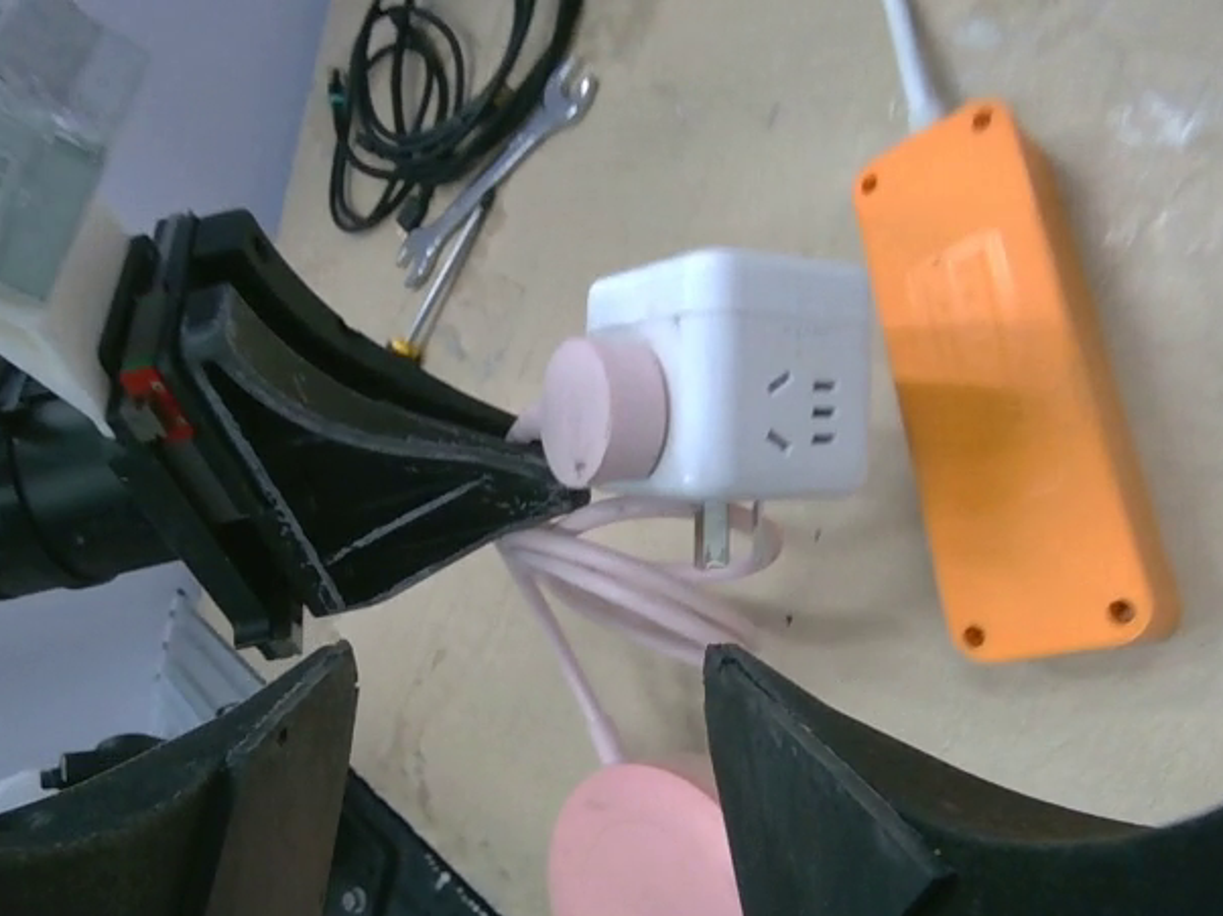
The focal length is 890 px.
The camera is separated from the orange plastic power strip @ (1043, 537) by 227 millimetres.
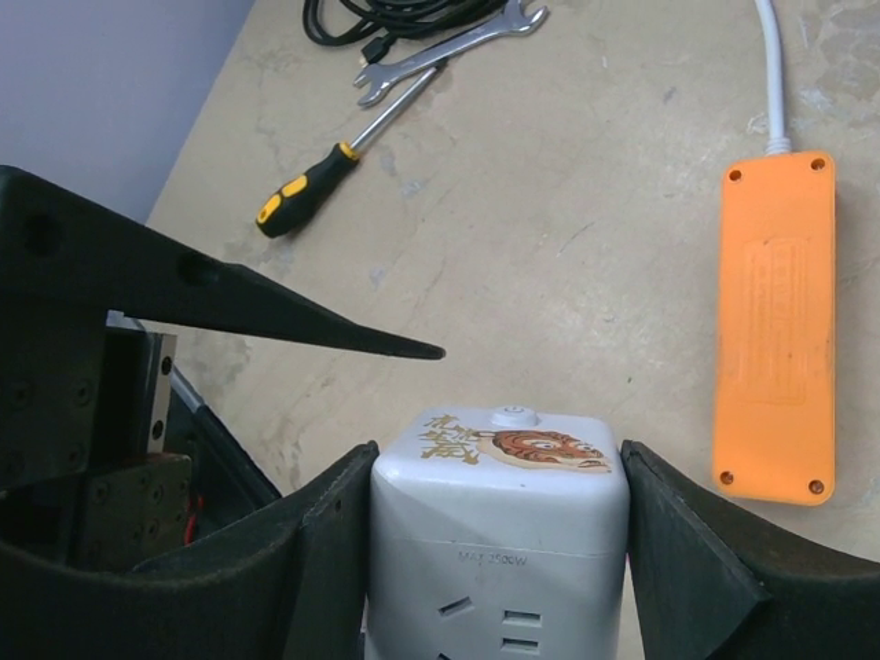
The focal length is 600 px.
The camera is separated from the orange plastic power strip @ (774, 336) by 266 millimetres.
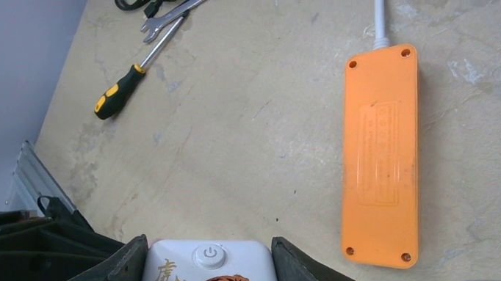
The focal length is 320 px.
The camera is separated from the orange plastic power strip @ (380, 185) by 227 millimetres.
